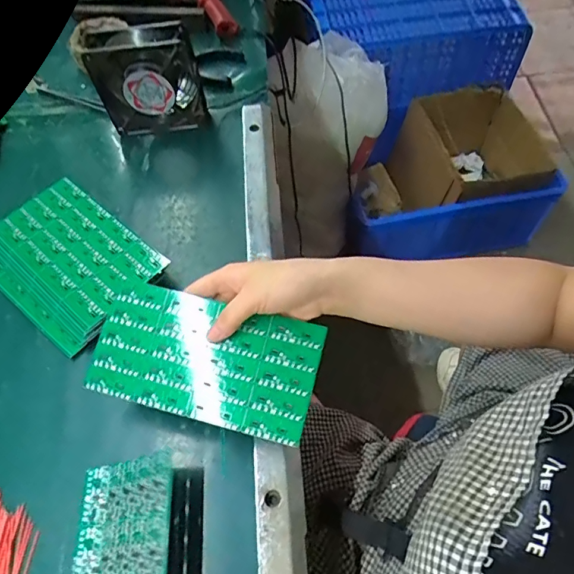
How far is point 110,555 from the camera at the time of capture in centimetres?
37.0

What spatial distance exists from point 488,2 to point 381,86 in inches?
18.30

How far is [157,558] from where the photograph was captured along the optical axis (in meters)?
0.34

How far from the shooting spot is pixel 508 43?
124.8cm

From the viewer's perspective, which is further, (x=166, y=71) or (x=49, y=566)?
(x=166, y=71)

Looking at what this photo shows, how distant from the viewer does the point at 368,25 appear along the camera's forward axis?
119.7cm

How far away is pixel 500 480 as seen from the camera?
26.6 cm

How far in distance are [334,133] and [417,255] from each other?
451 millimetres

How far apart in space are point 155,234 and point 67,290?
0.12 meters

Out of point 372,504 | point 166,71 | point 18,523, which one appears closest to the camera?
point 18,523

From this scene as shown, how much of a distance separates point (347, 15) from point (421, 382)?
0.95m

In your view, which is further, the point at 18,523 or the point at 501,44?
the point at 501,44

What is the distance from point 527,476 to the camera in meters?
0.26

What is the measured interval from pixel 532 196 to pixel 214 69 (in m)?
0.86

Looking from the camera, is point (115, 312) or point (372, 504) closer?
point (115, 312)

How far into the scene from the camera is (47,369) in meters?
0.46

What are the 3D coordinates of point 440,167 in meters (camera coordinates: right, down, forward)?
(0.392, -0.304, 1.196)

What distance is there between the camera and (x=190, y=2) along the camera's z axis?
28.16 inches

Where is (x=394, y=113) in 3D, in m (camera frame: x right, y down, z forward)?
(0.315, -0.503, 1.376)

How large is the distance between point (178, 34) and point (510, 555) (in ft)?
1.88

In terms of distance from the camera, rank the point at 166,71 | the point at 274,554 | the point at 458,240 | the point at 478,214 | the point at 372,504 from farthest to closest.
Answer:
the point at 458,240
the point at 478,214
the point at 166,71
the point at 372,504
the point at 274,554

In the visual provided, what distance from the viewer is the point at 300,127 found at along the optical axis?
0.96 m

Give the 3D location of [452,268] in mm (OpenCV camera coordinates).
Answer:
(138, -15, 387)
